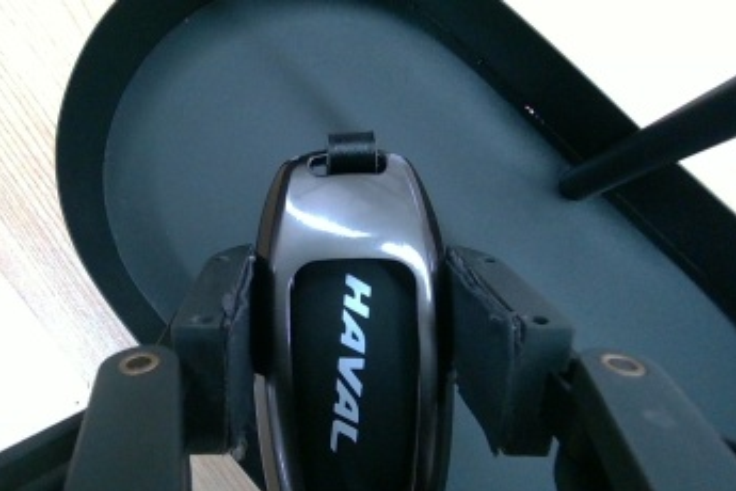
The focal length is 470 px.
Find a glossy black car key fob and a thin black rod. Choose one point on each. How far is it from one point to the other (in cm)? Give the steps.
Glossy black car key fob: at (361, 321), depth ≈ 8.2 cm
Thin black rod: at (660, 133), depth ≈ 12.2 cm
Offset across the image ≈ 9.4 cm
Depth offset = 12.2 - 8.2 = 4.0 cm
Distance = √(offset across the image² + depth offset²) = √(9.4² + 4.0²) = 10.2 cm
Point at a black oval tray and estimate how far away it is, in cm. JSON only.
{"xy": [212, 97], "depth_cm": 17.8}
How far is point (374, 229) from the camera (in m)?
0.081
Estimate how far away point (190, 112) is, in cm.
17.7
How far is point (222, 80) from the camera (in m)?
0.178
